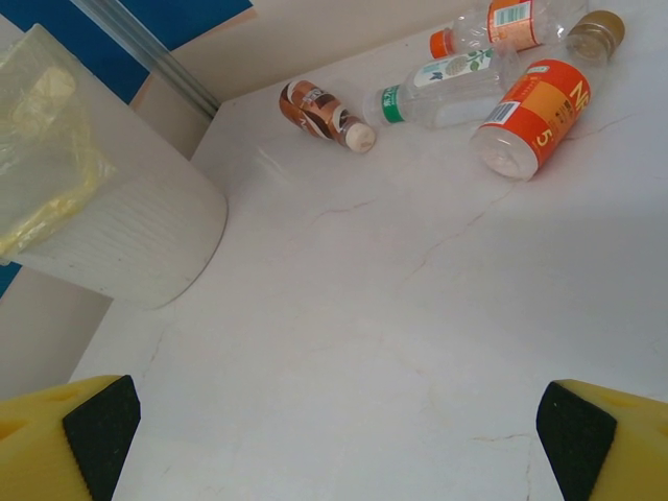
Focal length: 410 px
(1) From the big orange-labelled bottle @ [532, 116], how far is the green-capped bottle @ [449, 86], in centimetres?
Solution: Around 10.6 cm
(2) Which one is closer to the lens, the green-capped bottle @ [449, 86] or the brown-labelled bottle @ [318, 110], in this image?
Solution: The green-capped bottle
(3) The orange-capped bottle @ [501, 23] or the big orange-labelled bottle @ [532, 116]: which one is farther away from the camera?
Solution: The orange-capped bottle
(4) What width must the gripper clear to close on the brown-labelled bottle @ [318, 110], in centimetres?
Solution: Around 5.2 cm
